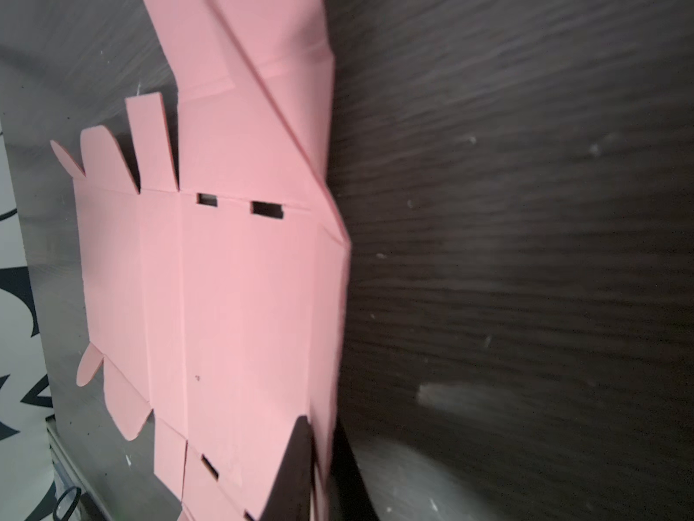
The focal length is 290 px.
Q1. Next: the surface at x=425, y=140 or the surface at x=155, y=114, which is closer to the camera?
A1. The surface at x=425, y=140

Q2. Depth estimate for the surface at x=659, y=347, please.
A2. 6.6 cm

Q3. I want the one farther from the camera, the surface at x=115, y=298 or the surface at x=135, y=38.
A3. The surface at x=115, y=298

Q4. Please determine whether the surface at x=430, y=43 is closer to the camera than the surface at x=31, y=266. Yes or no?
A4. Yes

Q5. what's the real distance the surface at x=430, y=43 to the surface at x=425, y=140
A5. 2.3 cm

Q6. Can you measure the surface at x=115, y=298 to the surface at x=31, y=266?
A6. 36.2 cm

